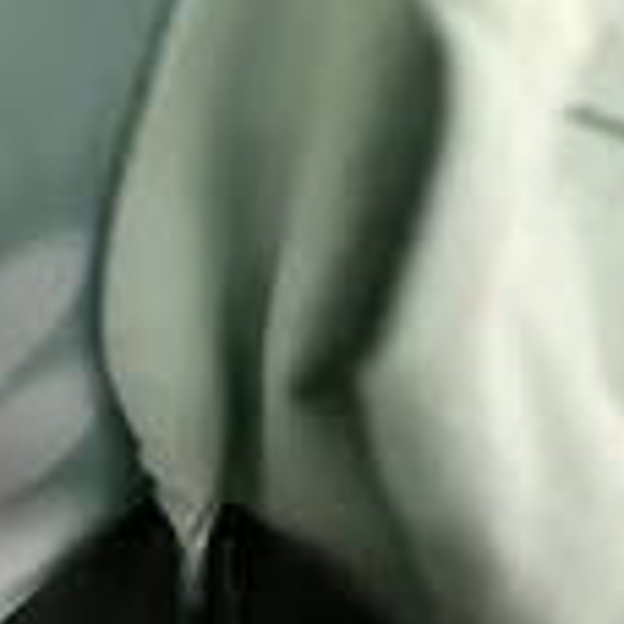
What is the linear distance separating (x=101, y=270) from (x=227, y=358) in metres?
0.019

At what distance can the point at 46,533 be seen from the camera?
17.5cm

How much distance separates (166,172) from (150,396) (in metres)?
0.027

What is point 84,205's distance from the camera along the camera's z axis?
155 mm

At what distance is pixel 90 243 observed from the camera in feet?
0.520

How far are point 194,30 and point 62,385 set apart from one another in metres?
0.048

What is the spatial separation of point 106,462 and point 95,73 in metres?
0.057

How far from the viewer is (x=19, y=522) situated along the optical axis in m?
0.169

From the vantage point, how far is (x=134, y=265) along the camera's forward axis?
0.512ft

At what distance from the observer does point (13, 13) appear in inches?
5.28

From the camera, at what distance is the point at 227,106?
15.5cm

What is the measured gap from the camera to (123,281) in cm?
15.6

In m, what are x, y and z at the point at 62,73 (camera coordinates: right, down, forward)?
(-0.027, -0.026, 0.143)

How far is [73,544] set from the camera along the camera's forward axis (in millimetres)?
180

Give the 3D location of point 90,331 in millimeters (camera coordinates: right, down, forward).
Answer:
(-28, 2, 165)

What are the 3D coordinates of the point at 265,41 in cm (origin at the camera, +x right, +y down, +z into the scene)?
(-0.5, -3.2, 15.5)

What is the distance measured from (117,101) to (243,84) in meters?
0.015

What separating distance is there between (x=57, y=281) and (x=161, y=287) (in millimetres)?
13
